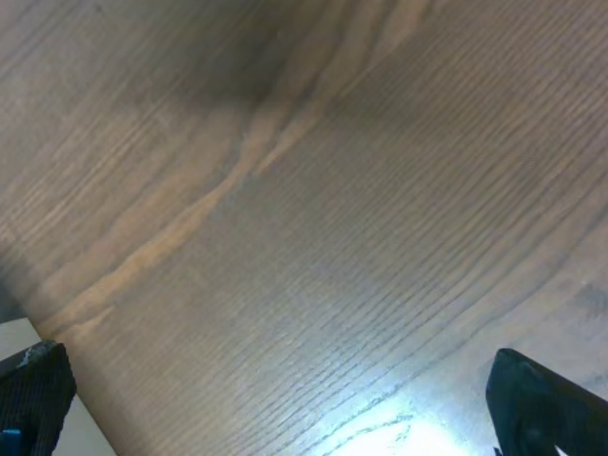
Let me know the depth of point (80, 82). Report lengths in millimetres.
312mm.
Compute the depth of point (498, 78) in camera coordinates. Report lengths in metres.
0.272m.
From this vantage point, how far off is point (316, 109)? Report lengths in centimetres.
28.7cm.
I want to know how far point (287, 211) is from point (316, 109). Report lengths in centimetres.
7.0cm.
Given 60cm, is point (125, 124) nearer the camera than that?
Yes.
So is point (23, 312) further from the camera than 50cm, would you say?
No.
